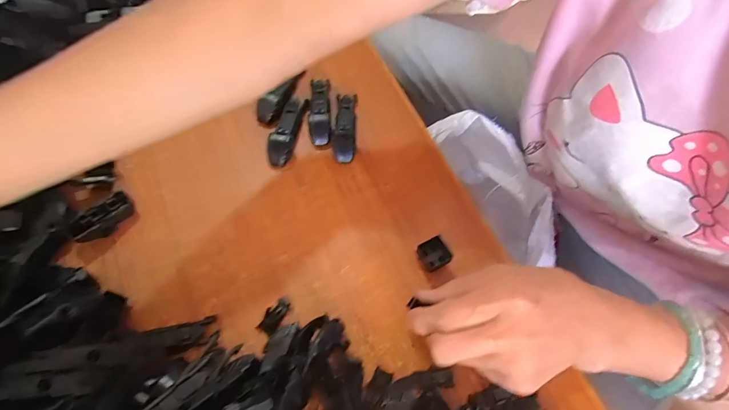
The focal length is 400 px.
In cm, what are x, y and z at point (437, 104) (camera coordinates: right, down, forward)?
(9.0, -12.4, 49.7)

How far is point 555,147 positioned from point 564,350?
0.185m

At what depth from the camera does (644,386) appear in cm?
27.9

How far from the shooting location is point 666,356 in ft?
0.827

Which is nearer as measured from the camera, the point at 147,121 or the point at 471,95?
the point at 147,121

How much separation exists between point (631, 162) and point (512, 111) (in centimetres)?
26.0

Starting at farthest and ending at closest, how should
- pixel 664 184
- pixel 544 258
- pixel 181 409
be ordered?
pixel 544 258, pixel 664 184, pixel 181 409

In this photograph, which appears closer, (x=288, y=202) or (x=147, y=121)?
(x=147, y=121)

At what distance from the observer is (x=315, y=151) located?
1.133ft

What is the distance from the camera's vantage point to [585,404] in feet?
0.826

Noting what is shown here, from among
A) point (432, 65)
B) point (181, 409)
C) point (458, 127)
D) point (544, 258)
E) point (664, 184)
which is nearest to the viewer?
point (181, 409)

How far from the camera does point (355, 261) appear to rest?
29.5cm

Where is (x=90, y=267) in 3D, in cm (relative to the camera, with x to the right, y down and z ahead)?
(-20.1, 4.6, 29.4)

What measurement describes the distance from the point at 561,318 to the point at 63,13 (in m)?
0.433

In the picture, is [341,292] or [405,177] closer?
[341,292]

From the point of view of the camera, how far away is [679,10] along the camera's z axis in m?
0.194

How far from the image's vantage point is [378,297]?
0.287 meters

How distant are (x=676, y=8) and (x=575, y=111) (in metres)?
0.094

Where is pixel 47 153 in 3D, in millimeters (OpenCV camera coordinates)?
(-149, -24, 189)

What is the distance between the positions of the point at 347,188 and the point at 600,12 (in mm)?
203

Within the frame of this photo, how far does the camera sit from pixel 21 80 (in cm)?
17.8

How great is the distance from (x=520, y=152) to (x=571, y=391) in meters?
0.230

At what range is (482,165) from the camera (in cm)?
42.7
